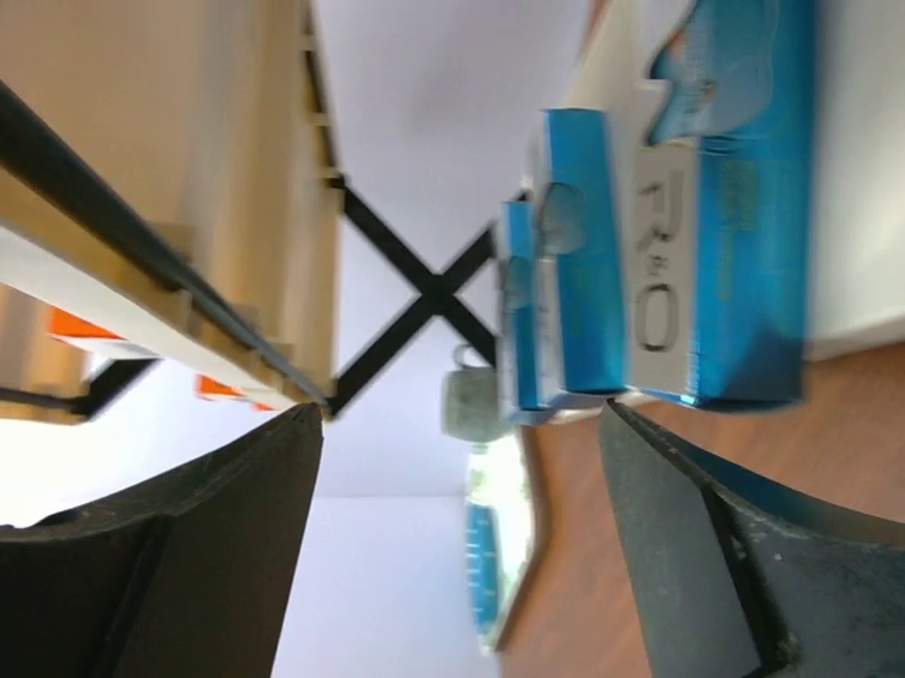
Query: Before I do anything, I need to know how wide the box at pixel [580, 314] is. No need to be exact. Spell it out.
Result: Two inches.
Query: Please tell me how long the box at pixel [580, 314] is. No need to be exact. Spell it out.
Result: Seven inches.
